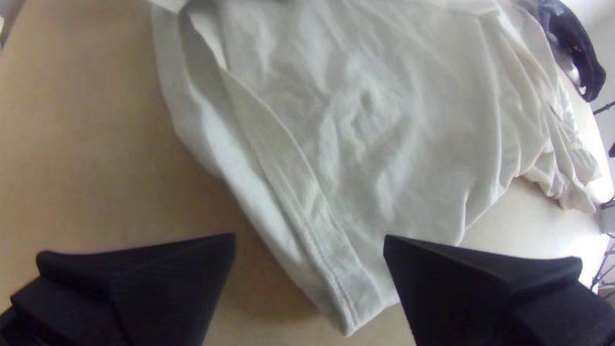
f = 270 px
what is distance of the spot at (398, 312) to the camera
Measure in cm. Around 15.0 centimeters
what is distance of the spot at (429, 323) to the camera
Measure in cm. Around 6.8 centimeters
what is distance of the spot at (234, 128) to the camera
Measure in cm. Around 14.9 centimeters
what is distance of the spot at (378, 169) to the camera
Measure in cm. Around 16.0 centimeters
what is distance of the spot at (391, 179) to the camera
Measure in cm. Around 16.1 centimeters
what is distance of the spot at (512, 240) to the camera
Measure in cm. Around 19.1 centimeters
